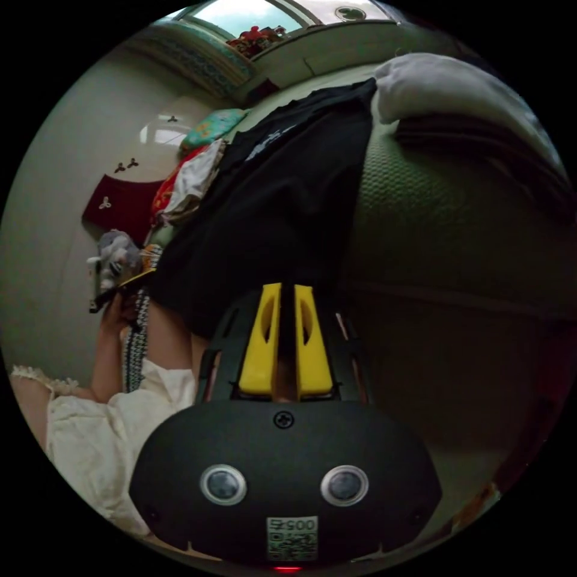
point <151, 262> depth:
77 cm
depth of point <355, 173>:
18 cm
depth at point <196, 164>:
56 cm
